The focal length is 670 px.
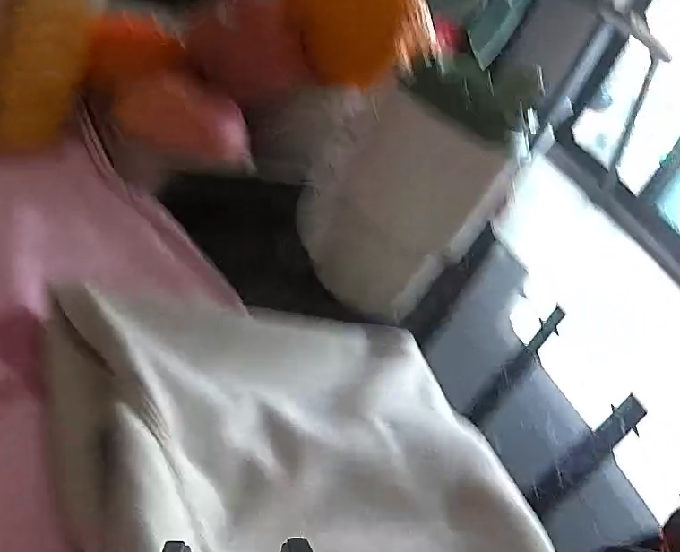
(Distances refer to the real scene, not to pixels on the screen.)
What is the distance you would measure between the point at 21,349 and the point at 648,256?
2.65 meters

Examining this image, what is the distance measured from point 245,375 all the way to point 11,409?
102 mm

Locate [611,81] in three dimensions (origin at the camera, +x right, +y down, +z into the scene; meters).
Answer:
(1.154, -0.853, 2.593)

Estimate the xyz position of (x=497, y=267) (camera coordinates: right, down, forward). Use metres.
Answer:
(0.139, -0.010, 0.578)

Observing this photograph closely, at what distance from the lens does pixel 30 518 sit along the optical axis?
8.00 inches

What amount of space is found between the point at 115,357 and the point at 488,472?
17.0cm

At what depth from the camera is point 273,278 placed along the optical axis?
39.6cm

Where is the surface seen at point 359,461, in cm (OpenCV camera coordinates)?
(0.9, 7.5, 26.5)

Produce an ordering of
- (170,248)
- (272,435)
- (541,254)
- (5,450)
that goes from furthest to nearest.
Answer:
(541,254) → (170,248) → (272,435) → (5,450)

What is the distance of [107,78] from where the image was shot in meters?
0.40

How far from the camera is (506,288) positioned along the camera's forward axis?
1.809 feet

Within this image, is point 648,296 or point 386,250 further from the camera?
point 648,296

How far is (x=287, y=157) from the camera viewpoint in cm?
43.4

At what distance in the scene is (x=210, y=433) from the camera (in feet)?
0.79

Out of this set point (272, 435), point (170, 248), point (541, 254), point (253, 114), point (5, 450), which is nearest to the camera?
point (5, 450)

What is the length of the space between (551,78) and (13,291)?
8.331 feet

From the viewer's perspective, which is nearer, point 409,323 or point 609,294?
point 409,323

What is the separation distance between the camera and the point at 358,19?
43.4 cm

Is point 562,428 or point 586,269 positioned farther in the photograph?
point 586,269

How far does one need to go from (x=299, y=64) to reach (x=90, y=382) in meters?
0.28

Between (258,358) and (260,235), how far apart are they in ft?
0.46

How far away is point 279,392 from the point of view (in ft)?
0.94

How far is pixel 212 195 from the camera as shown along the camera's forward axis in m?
0.41
